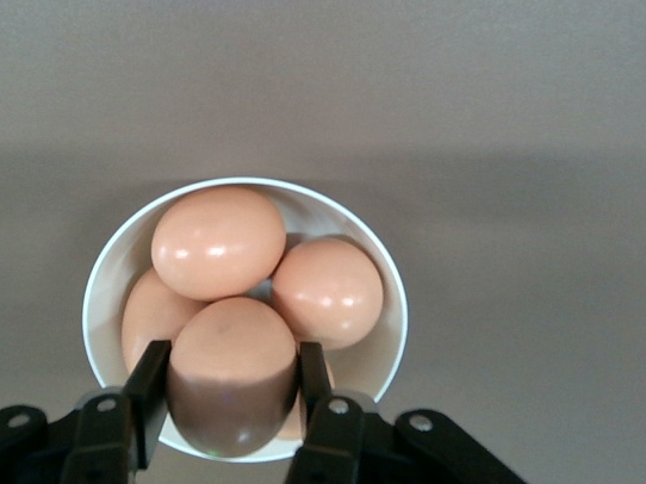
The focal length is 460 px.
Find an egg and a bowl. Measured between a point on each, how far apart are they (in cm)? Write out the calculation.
Egg: at (327, 281), depth: about 16.4 cm
Bowl: at (366, 365), depth: about 18.2 cm
Gap across the image: about 4.1 cm
Depth gap = 18.2 - 16.4 = 1.8 cm
Distance = sqrt(gap across the image^2 + depth gap^2) = sqrt(4.1^2 + 1.8^2) = 4.5 cm
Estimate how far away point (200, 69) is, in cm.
18.5
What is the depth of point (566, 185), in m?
0.201
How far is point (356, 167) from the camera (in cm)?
19.7
